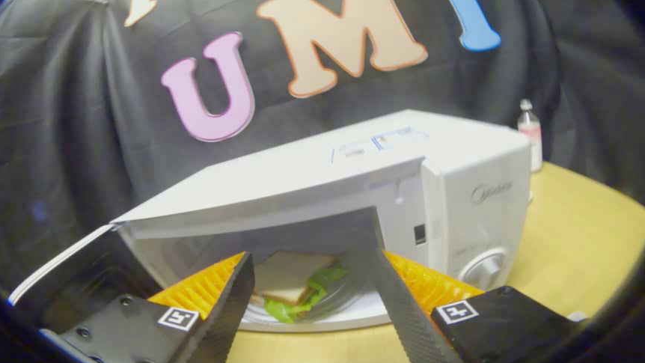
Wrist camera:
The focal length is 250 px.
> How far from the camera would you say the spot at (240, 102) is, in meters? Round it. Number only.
0.56
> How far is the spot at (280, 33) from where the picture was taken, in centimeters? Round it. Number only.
48
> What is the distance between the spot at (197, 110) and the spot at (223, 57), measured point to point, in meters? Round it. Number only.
0.18
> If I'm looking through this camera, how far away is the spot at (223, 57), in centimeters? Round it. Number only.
51
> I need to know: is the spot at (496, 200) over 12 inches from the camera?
no
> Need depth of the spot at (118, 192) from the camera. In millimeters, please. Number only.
663
